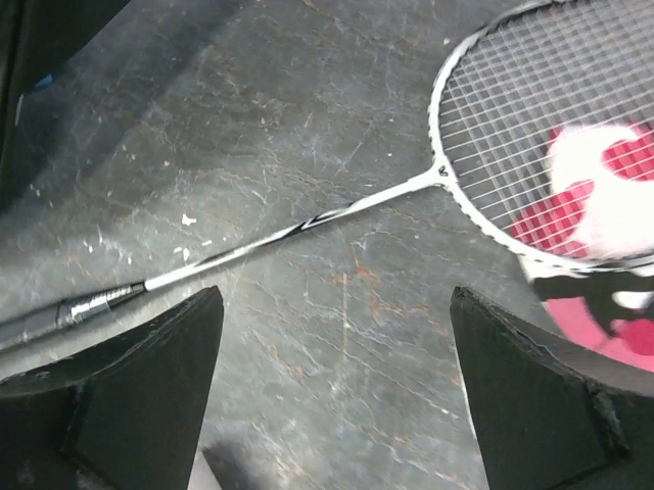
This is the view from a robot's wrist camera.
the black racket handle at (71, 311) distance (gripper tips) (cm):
23.1
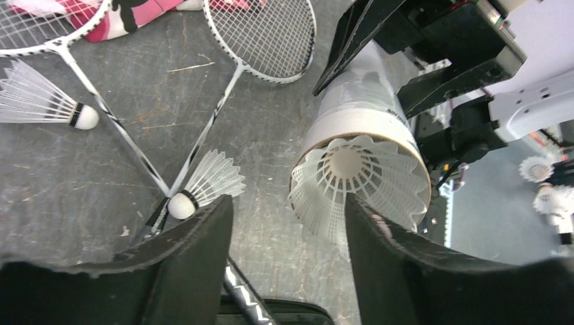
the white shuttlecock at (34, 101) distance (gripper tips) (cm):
27.9
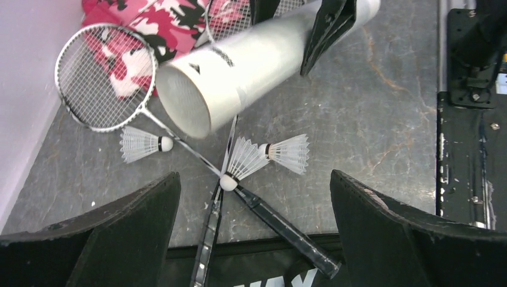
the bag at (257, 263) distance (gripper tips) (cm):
28.4
